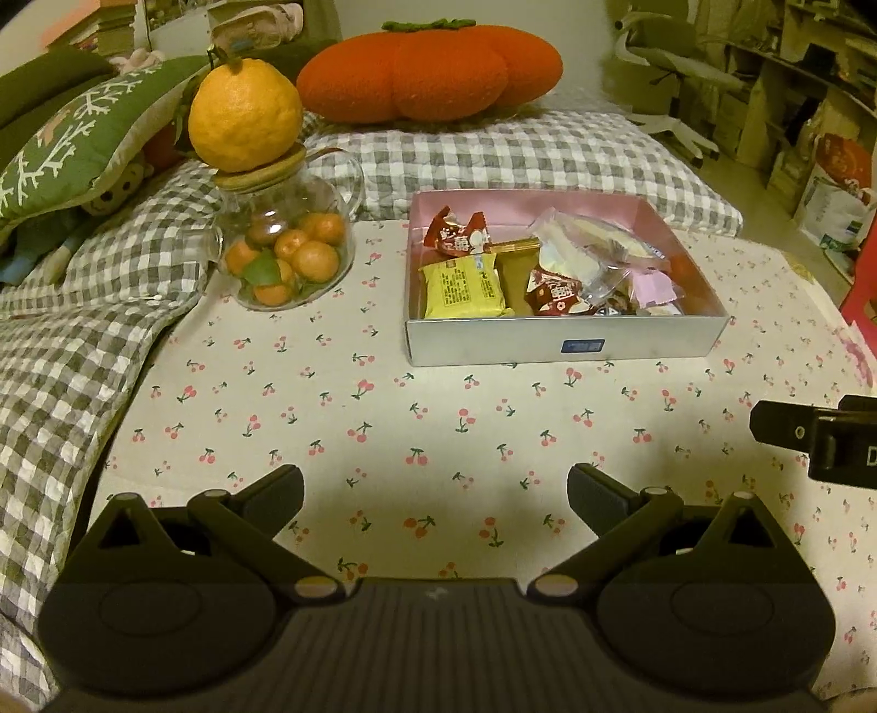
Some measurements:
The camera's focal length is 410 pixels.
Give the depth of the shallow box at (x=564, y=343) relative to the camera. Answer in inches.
11 in.
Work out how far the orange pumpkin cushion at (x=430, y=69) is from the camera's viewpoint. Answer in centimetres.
35 cm.
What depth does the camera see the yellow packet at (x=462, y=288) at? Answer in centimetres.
28 cm.
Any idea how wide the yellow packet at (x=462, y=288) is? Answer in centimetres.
5 cm.
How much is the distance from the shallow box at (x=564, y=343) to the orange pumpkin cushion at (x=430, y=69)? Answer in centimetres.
33 cm.
